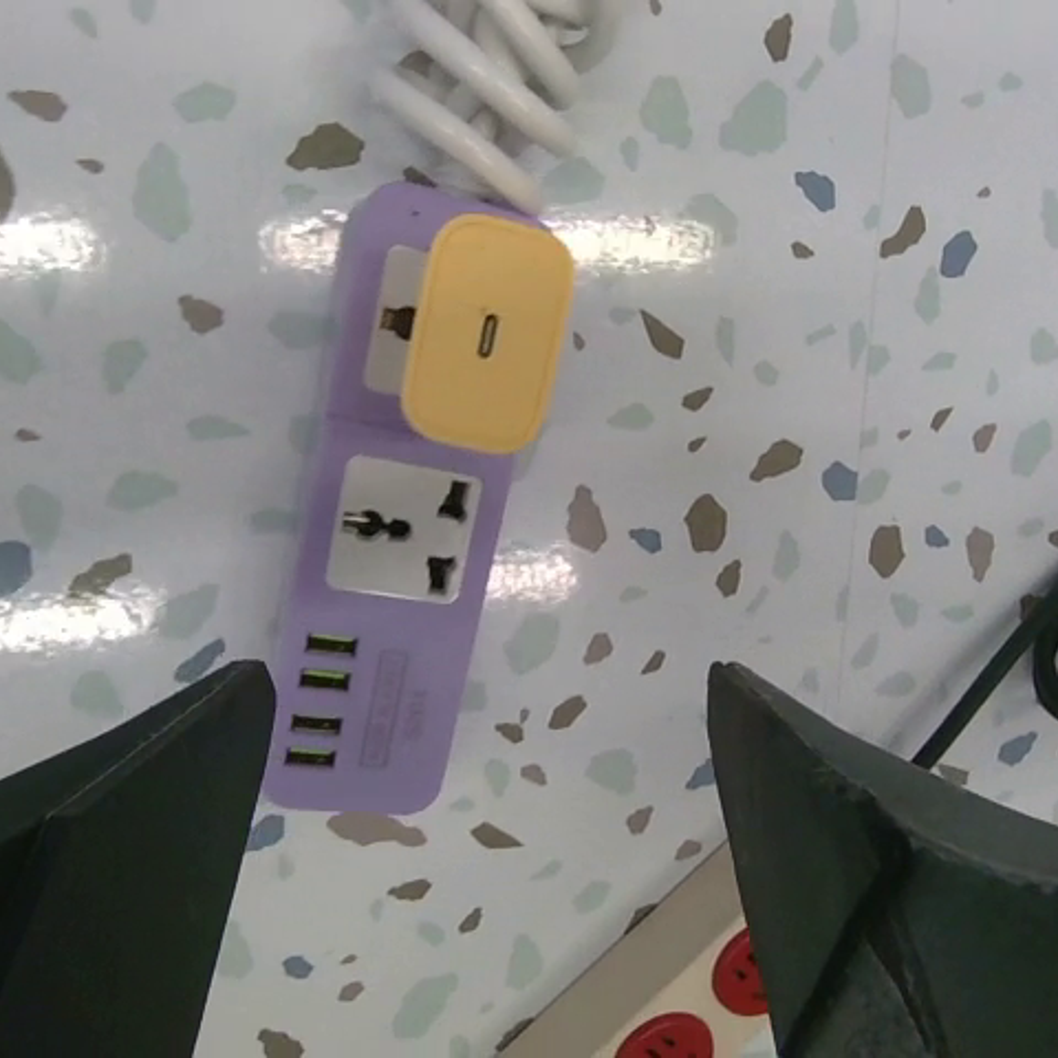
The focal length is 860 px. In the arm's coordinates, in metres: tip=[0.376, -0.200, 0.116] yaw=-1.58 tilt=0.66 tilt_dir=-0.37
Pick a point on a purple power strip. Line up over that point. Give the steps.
Purple power strip: pixel (393, 508)
Where the gripper would land: (420, 569)
Error right in the picture ≈ -0.006 m
Error up in the picture ≈ 0.016 m
Picture right, in the arm's axes = (cos(yaw), sin(yaw)) = (cos(-1.58), sin(-1.58)) = (-0.009, -1.000)
Picture up, in the arm's axes = (-sin(yaw), cos(yaw)) = (1.000, -0.009)
Move = error right * picture right + error up * picture up = -0.006 * (-0.009, -1.000) + 0.016 * (1.000, -0.009) = (0.016, 0.006) m
Target = tip + move = (0.376, -0.200) + (0.016, 0.006) = (0.392, -0.194) m
Distance to move = sqrt(0.016^2 + 0.006^2) = 0.017 m
Lined up to begin with (within 0.02 m)? 0.017 < 0.02, so yes
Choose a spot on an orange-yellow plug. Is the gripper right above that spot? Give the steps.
Orange-yellow plug: pixel (483, 331)
Where the gripper would land: (420, 569)
Error right in the picture ≈ 0.006 m
Error up in the picture ≈ 0.058 m
Picture right, in the arm's axes = (cos(yaw), sin(yaw)) = (cos(-1.58), sin(-1.58)) = (-0.009, -1.000)
Picture up, in the arm's axes = (-sin(yaw), cos(yaw)) = (1.000, -0.009)
Move = error right * picture right + error up * picture up = 0.006 * (-0.009, -1.000) + 0.058 * (1.000, -0.009) = (0.058, -0.007) m
Target = tip + move = (0.376, -0.200) + (0.058, -0.007) = (0.434, -0.207) m
Distance to move = sqrt(0.058^2 + (-0.007)^2) = 0.058 m
Lined up (within 0.02 m)? 0.058 >= 0.02, so no
